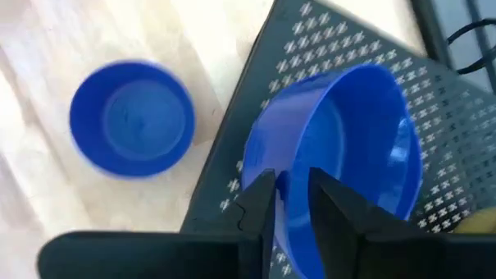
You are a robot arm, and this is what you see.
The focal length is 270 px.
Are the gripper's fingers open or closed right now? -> They look nearly closed, with only a narrow gap between them.
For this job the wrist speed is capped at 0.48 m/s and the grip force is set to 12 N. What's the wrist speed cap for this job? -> 0.48 m/s
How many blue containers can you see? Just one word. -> Two
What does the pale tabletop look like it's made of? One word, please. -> Wood
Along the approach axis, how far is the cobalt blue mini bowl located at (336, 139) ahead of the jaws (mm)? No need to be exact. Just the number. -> 64
